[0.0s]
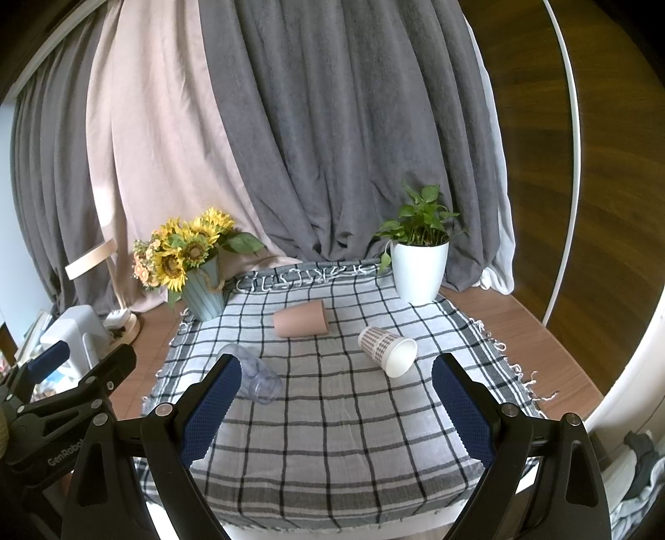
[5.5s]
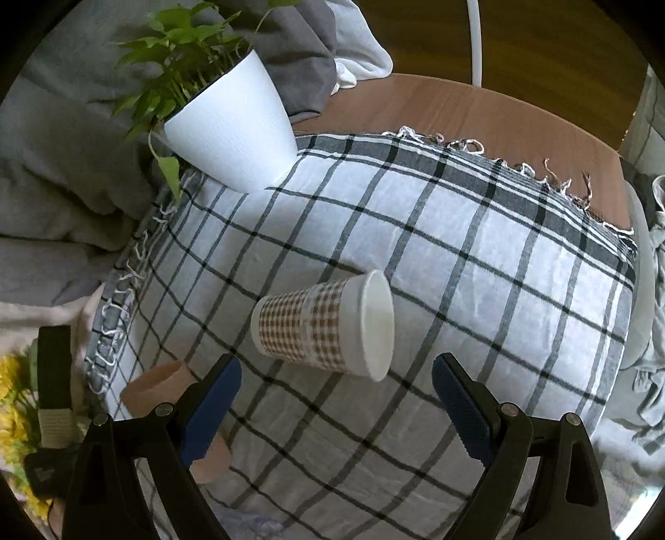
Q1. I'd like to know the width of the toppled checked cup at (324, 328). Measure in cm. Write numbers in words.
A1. Six centimetres.

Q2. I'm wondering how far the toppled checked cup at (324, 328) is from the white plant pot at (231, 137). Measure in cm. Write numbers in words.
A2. Twenty-one centimetres.

